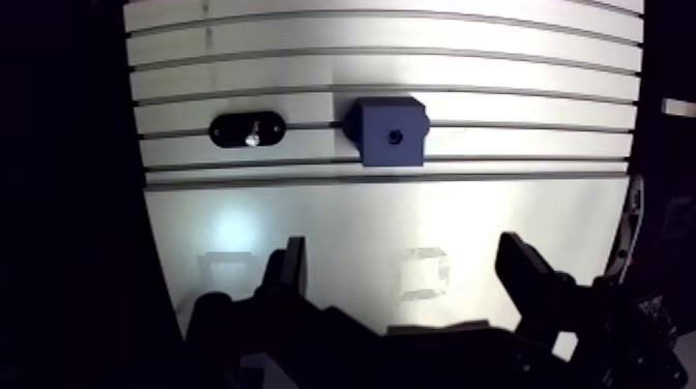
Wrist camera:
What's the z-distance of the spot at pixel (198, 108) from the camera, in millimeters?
Roughly 509 mm from the viewpoint.
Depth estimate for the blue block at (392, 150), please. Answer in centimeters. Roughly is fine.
Maybe 47 cm.
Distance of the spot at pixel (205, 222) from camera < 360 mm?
no
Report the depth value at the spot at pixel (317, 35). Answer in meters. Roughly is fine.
Maybe 0.48 m.
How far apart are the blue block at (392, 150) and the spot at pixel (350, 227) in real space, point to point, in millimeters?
Close to 150 mm.
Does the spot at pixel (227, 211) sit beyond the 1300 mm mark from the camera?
no
